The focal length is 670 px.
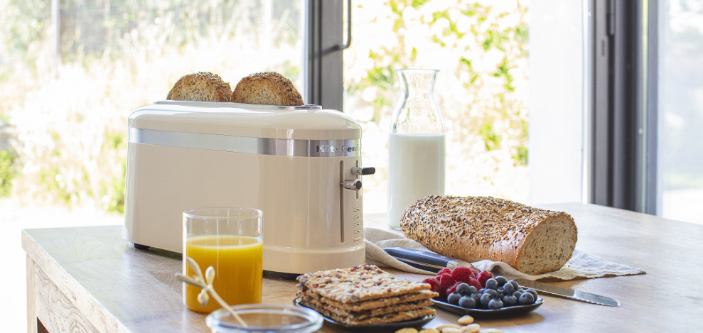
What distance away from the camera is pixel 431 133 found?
1572 mm

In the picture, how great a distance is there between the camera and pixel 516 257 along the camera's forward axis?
1145mm

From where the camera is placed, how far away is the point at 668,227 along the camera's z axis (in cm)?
167

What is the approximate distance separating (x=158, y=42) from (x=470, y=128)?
92.6 inches

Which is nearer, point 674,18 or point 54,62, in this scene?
point 54,62

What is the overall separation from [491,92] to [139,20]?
99.7 inches

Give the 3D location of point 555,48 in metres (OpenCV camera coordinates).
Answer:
(1.03, -0.60, 3.38)

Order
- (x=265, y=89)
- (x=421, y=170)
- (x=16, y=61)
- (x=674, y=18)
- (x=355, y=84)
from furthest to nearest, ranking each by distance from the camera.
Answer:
1. (x=355, y=84)
2. (x=674, y=18)
3. (x=16, y=61)
4. (x=421, y=170)
5. (x=265, y=89)

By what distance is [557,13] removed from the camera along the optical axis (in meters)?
3.35

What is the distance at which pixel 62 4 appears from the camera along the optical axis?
250 centimetres

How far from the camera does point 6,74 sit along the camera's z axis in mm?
2444

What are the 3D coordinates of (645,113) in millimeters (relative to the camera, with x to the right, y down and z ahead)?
(1376, -250, 3138)

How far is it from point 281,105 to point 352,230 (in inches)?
10.5

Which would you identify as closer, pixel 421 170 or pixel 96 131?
pixel 421 170

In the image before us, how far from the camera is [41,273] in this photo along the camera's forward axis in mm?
1372

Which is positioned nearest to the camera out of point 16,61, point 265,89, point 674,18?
point 265,89

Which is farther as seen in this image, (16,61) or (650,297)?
(16,61)

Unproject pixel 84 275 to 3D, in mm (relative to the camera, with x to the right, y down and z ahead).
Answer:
(-447, 184, 1123)

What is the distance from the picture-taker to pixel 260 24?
272cm

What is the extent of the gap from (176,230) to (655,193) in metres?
2.61

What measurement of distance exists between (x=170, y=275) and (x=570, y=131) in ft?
8.71

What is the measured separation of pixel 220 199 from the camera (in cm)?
117

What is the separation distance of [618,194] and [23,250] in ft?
8.55
